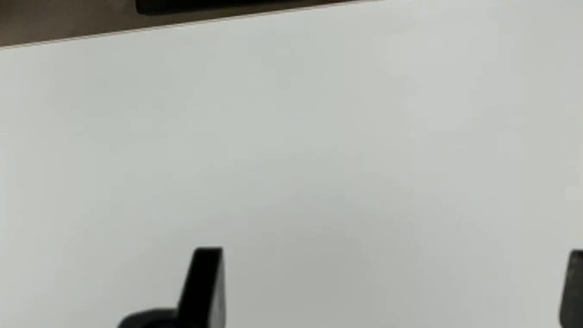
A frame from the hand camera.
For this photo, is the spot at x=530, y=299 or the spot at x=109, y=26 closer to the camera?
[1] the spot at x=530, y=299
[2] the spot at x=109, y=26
1
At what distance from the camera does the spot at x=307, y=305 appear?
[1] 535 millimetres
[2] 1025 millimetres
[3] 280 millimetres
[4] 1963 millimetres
1
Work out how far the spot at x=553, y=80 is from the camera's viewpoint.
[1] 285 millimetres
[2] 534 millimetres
2
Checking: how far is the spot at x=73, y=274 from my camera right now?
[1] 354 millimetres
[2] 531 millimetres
2
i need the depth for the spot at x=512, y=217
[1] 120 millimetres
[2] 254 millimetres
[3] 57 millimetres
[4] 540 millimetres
4
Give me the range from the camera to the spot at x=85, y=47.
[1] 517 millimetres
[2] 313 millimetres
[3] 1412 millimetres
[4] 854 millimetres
1
